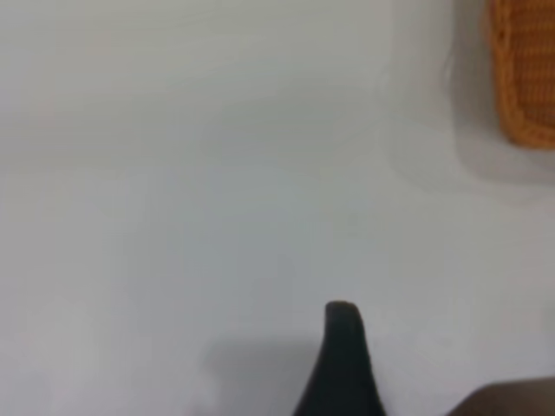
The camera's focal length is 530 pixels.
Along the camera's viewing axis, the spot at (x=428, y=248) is 0.49 m out.
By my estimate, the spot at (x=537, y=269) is 0.48 m from the camera.
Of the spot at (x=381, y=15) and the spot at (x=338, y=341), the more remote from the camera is the spot at (x=381, y=15).
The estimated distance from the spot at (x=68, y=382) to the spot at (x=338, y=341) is 0.44 m.
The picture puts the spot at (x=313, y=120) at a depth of 0.53 m.
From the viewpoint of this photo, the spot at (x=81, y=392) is 0.48 m away.
